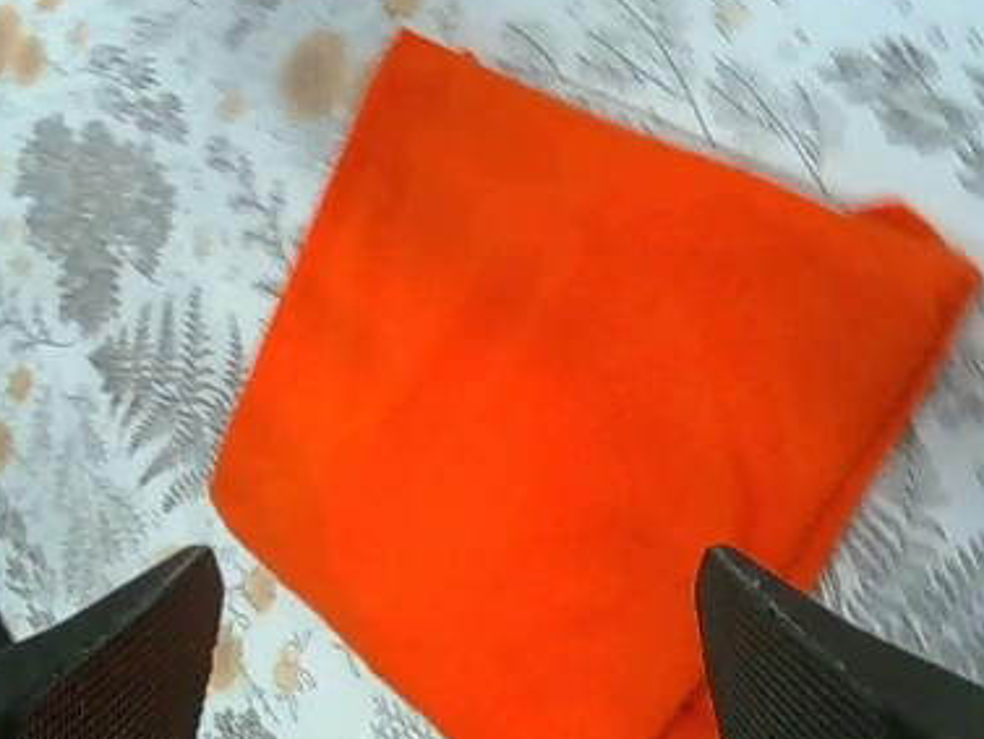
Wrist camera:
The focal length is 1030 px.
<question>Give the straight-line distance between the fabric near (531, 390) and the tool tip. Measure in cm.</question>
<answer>18.8 cm</answer>
